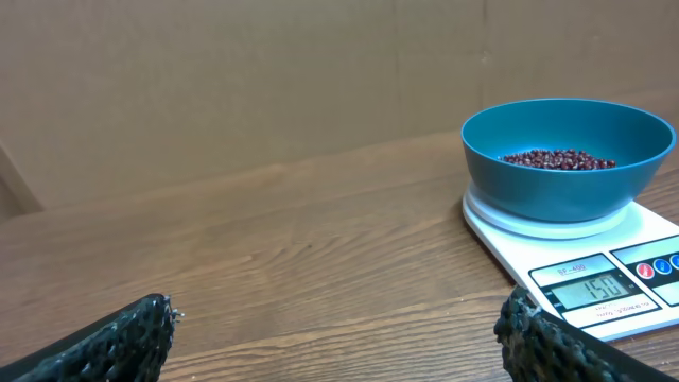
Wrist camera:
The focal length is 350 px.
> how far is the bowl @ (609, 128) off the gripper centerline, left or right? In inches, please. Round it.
right by 11 inches
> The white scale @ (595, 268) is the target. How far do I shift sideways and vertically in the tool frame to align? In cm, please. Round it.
right by 21 centimeters, down by 10 centimeters
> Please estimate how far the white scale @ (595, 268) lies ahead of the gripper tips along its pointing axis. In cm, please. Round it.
15 centimeters
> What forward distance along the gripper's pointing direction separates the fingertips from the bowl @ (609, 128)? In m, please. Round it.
0.27 meters
